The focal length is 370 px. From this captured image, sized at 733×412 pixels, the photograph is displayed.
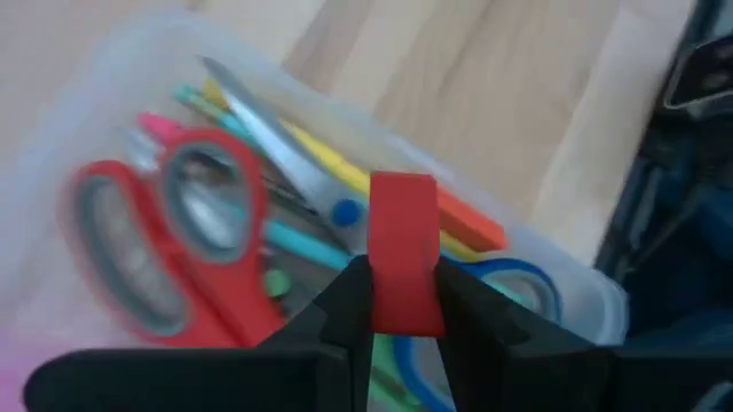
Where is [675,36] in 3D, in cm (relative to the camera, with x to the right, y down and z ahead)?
(17.9, -10.2, 21.5)

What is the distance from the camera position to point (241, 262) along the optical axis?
126mm

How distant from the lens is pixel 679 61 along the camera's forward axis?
0.20 meters

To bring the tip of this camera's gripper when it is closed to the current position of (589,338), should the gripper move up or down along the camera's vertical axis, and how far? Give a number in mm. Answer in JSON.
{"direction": "down", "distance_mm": 35}

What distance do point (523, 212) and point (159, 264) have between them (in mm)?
161

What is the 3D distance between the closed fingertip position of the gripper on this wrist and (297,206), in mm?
55

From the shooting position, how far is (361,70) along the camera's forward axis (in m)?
0.17

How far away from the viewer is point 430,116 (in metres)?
0.18

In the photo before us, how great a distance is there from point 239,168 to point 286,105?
0.05m

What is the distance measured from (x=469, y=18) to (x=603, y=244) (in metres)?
0.14

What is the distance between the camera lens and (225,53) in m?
0.16

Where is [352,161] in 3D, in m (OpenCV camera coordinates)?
(-0.008, -0.021, 0.164)

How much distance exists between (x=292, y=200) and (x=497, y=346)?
100 millimetres

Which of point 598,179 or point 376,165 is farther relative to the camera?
point 598,179

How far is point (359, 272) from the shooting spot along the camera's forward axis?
3.63 inches

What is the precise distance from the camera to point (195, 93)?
0.504ft

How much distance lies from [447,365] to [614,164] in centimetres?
16.9

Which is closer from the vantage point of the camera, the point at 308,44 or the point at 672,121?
the point at 308,44

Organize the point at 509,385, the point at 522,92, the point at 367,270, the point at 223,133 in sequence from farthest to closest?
the point at 522,92, the point at 223,133, the point at 367,270, the point at 509,385

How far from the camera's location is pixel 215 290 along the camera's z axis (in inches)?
4.97

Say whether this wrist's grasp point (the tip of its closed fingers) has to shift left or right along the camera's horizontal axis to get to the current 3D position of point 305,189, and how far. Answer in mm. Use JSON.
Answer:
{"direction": "left", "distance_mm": 34}

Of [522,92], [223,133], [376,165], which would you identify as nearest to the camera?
[223,133]

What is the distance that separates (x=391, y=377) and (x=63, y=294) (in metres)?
0.13

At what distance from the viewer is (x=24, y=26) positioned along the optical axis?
0.14 m

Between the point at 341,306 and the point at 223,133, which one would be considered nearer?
the point at 341,306

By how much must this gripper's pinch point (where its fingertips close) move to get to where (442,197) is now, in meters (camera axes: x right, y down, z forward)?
(0.017, -0.024, 0.029)

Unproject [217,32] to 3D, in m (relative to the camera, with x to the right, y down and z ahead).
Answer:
(-0.066, -0.077, 0.160)
